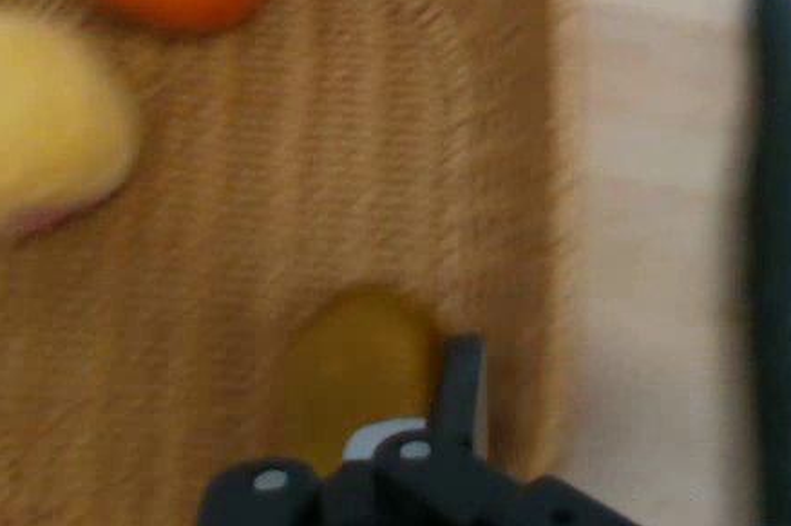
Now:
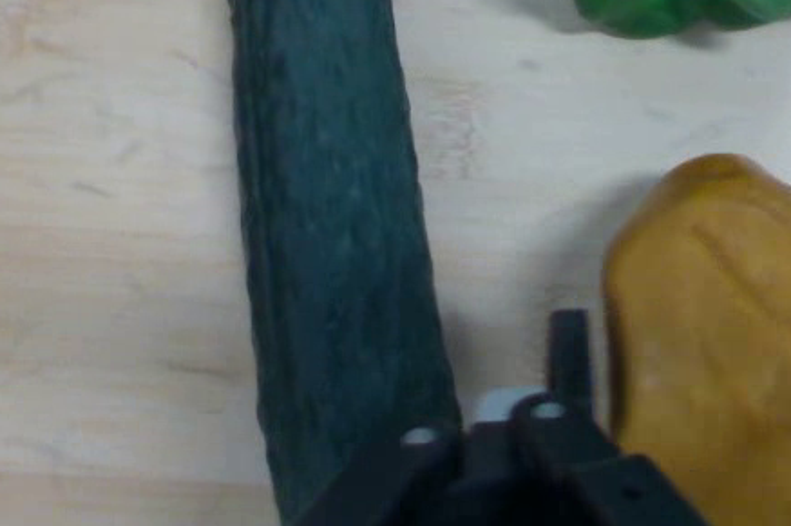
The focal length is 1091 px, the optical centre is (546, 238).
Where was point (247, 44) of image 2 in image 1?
[761, 475]
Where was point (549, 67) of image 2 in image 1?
out of view
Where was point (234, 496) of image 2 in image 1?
out of view
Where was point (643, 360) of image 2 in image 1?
out of view
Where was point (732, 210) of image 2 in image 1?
out of view
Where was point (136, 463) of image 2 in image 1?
out of view
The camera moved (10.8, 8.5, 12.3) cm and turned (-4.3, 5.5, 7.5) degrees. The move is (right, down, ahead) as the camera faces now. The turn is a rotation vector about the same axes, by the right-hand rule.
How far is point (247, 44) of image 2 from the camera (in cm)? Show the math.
In image 1: (761, 475)
Lens distortion: small
Corrected for the turn = (761, 475) rotated by (4.3, -5.5, -7.5) degrees = (675, 365)
Disparity in x = 675 - 247 = 428 px
Pixels from centre = 675 - 546 = 129 px
Depth = (focal length × move right - pixels from centre × move ahead) / disparity = (1091 × 10.8 - 129 × 12.3) / 428 = (11782.8 - 1586.7) / 428 = 10196.1 / 428 = 23.8 cm
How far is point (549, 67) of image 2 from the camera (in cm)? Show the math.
In image 1: out of view, so can't triangulate
Depth ≈ 26.5 cm
